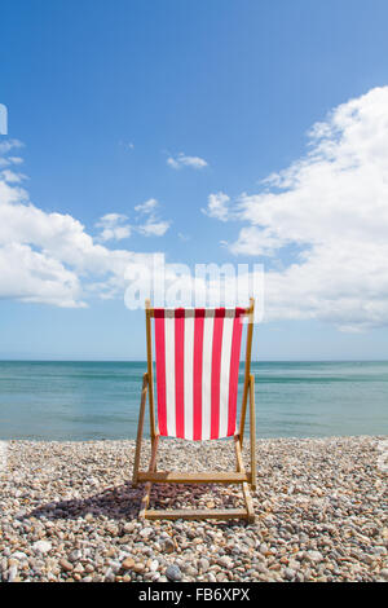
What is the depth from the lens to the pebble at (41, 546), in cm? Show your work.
Edge pixels: (32, 547), (51, 547)
Actual size across the view ≈ 12.1 cm
Size in the image = 51 − 32 = 19 px
Focal length ≈ 390 px
Depth = focal length × actual size / size in the image = 390 × 12.1 / 19 = 248.4 cm
